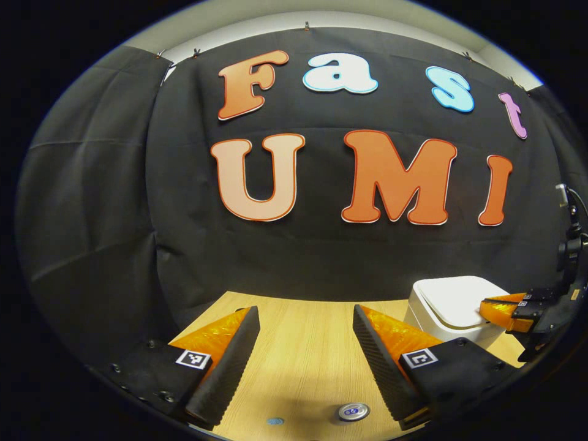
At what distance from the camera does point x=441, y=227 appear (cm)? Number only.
45.1

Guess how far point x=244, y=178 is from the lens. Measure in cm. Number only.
53.7

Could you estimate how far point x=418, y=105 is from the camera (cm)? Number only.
38.1

